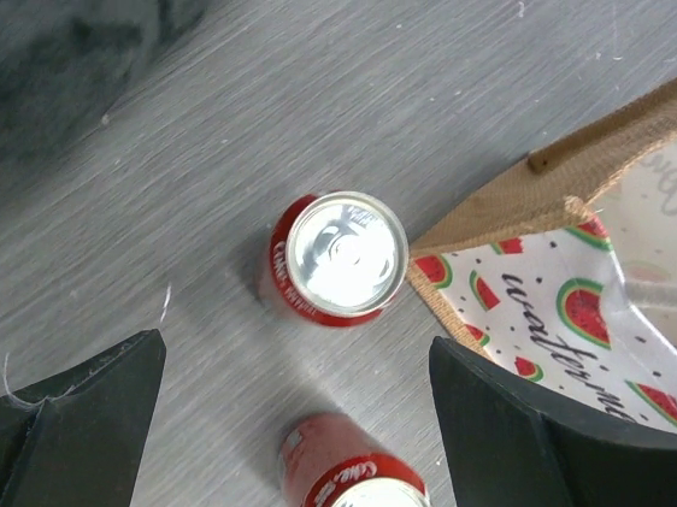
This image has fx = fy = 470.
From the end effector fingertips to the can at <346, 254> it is 6.6 cm.
